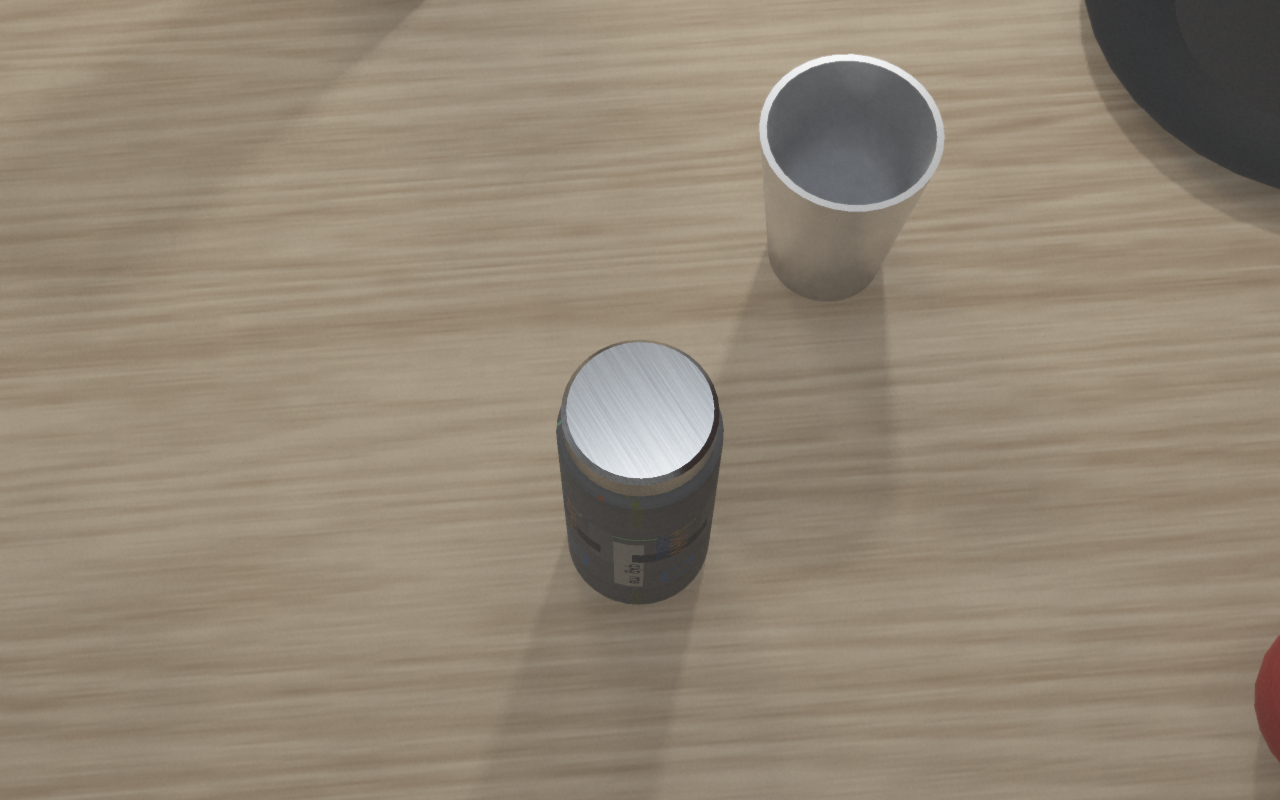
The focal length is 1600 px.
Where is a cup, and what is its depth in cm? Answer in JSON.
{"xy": [847, 159], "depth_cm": 74.1}
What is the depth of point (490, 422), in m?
0.73
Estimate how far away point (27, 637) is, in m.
0.69
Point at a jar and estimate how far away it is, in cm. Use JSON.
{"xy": [639, 469], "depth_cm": 56.3}
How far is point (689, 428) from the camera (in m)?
0.57
